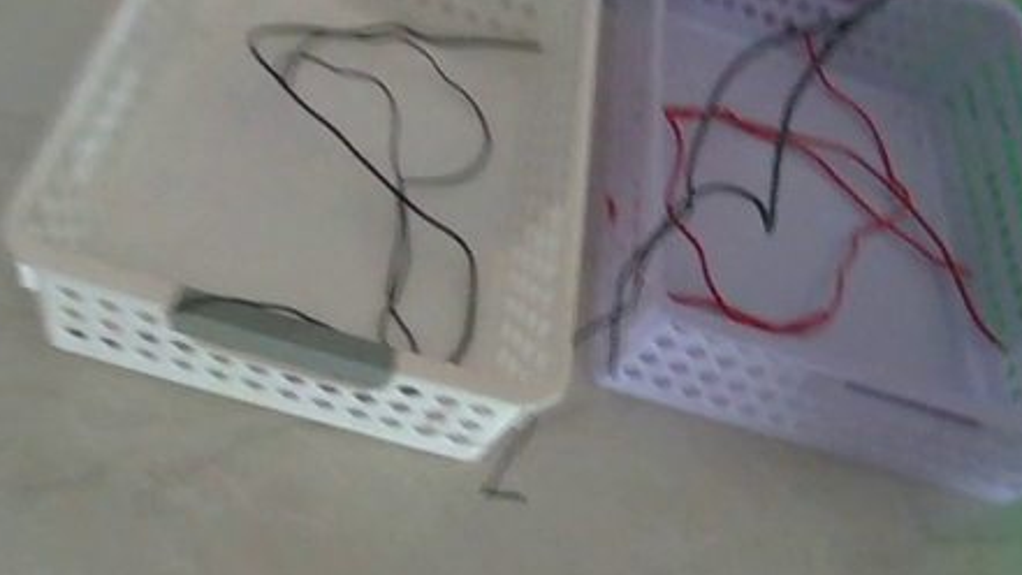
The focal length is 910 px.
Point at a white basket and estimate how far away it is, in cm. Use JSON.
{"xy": [582, 154], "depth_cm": 40.1}
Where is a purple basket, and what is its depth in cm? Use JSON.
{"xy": [779, 397], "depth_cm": 41.5}
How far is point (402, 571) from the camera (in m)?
0.37
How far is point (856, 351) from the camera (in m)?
0.49
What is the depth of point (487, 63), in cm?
53.1
